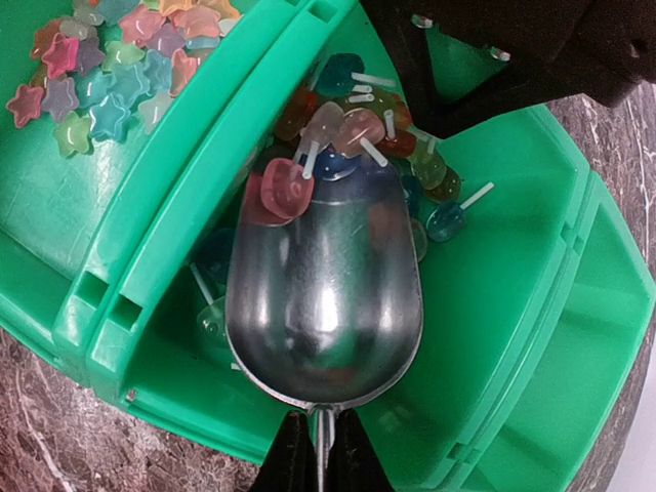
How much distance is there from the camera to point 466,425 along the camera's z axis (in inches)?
4.11

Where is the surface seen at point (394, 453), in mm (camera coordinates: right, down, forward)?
(29, 80, 117)

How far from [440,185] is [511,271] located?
0.173 feet

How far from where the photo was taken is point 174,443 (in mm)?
150

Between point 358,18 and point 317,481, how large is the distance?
13.3 cm

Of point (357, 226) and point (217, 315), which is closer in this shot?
point (357, 226)

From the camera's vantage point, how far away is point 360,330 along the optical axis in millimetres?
99

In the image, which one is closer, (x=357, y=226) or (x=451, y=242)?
(x=357, y=226)

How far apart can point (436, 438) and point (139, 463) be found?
147mm

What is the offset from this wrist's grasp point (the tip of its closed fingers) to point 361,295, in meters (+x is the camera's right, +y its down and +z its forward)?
(0.012, -0.037, 0.010)

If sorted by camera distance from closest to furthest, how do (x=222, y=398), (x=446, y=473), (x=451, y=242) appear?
(x=446, y=473) < (x=222, y=398) < (x=451, y=242)

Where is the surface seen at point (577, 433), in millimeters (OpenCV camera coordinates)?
(157, 113, 152)

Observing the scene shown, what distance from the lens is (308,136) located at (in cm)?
12.5

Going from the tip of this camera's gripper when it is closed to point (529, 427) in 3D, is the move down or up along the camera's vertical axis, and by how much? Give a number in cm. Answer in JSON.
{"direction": "down", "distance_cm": 6.6}

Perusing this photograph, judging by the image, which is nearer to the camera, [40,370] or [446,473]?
[446,473]

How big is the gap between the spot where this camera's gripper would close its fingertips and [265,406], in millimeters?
52

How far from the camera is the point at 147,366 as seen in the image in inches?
4.53

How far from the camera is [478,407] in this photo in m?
0.105

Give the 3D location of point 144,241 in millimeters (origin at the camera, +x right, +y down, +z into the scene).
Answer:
(-38, -1, 71)

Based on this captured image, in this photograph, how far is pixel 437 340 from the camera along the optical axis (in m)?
0.139

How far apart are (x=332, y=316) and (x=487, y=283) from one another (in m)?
0.071

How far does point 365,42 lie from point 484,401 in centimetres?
13.4

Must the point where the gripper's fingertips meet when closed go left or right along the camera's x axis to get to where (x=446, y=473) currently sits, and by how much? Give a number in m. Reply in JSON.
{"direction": "right", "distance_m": 0.046}

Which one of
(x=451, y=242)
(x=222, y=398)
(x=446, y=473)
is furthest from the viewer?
(x=451, y=242)

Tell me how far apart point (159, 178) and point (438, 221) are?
124 mm

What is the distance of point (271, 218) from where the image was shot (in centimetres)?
11.5

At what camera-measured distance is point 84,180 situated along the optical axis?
130 millimetres
